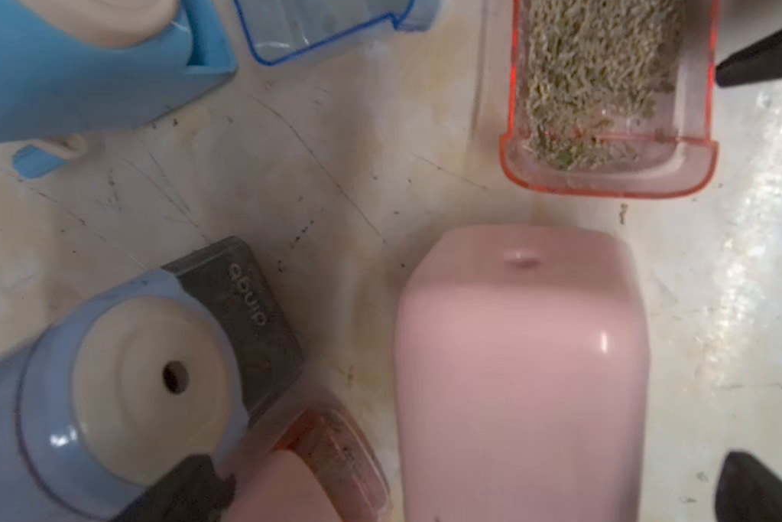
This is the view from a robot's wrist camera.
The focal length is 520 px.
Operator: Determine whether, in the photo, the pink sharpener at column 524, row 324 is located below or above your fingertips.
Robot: above
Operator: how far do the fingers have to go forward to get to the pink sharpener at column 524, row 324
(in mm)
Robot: 20 millimetres
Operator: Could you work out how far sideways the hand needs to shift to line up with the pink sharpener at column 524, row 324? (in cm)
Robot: right: 1.2 centimetres
